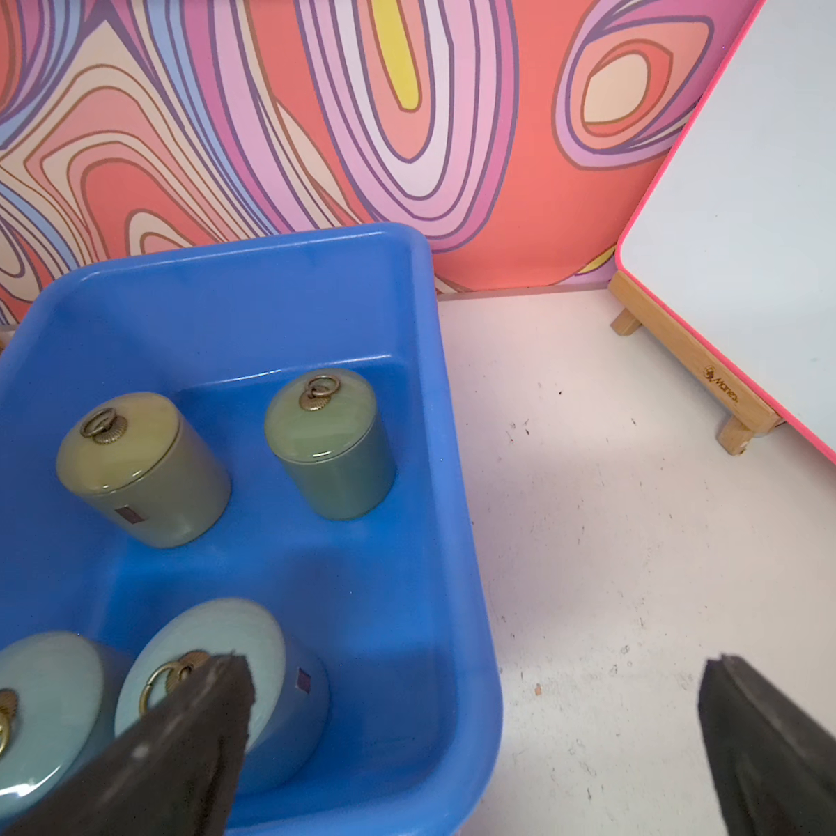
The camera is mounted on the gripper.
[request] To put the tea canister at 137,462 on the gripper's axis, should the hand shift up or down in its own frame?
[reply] down
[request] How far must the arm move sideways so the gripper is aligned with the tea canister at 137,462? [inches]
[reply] 9.3 to the left
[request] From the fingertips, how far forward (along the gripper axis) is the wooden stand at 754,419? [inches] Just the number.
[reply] 10.5
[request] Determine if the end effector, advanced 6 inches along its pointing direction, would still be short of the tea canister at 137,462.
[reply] Yes.
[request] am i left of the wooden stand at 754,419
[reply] Yes.
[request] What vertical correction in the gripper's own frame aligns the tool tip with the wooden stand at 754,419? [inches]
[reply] 3.1 down
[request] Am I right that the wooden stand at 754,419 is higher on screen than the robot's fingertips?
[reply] Yes.
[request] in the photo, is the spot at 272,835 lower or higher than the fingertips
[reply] Lower.
